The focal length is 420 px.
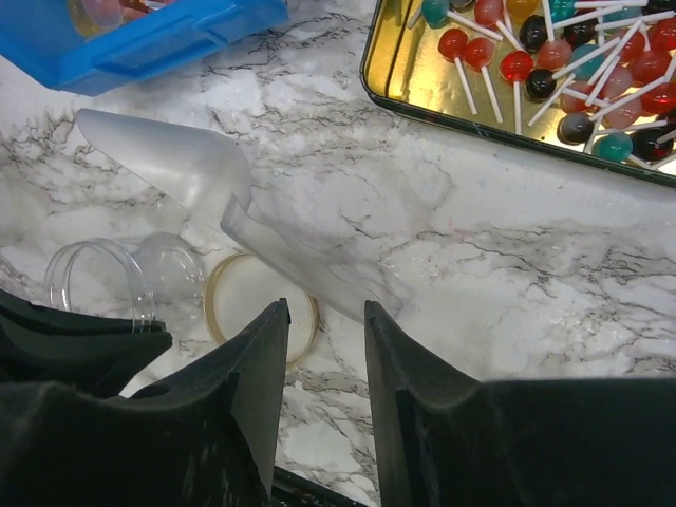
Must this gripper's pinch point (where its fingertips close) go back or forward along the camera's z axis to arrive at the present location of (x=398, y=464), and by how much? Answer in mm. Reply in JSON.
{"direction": "back", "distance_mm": 85}

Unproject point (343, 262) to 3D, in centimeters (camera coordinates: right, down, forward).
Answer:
(0.2, 0.4, 26.2)

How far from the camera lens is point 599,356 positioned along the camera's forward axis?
0.221 meters

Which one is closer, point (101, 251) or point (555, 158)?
point (555, 158)

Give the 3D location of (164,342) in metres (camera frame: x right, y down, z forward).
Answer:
(-0.110, 0.054, 0.256)

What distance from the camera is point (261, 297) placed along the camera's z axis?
28.6cm

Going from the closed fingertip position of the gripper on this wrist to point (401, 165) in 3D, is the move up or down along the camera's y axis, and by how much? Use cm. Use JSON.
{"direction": "up", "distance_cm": 7.2}

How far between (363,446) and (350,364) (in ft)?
0.195

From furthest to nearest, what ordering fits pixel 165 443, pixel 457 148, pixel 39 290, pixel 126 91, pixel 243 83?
pixel 39 290 → pixel 126 91 → pixel 243 83 → pixel 457 148 → pixel 165 443

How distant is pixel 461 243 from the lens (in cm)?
23.5

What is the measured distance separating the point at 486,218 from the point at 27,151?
36.6 centimetres

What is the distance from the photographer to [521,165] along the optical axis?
217 mm

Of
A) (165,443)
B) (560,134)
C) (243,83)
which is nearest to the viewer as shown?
(165,443)

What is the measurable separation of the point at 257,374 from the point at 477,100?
0.596 ft

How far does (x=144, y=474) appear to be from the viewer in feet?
0.167

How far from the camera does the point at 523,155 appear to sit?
0.216 metres

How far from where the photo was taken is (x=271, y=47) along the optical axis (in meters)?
0.253

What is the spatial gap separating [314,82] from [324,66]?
0.011 m

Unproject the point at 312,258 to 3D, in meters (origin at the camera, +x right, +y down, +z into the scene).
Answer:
(-0.019, 0.001, 0.268)

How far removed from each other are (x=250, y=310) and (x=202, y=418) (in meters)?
0.233

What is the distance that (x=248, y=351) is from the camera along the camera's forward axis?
9.7 cm

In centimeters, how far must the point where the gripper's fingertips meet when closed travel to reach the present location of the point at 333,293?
11.4

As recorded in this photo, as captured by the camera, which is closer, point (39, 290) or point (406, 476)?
point (406, 476)

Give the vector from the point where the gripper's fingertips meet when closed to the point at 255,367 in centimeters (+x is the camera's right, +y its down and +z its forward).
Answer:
(-1.4, 0.6, -5.3)

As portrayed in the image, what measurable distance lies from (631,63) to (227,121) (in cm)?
22.3

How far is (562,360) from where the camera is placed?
22.8cm

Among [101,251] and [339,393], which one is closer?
[339,393]
